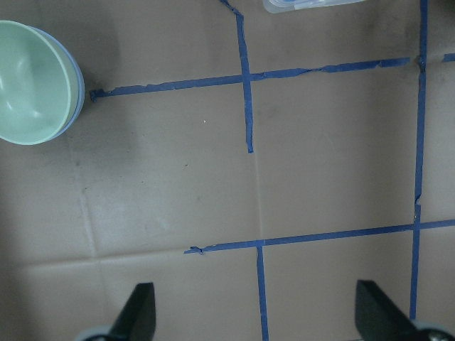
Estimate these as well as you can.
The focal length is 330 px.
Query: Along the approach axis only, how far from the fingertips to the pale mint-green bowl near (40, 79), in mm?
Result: 276
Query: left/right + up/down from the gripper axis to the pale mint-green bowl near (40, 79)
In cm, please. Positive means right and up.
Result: [-25.5, 15.0]
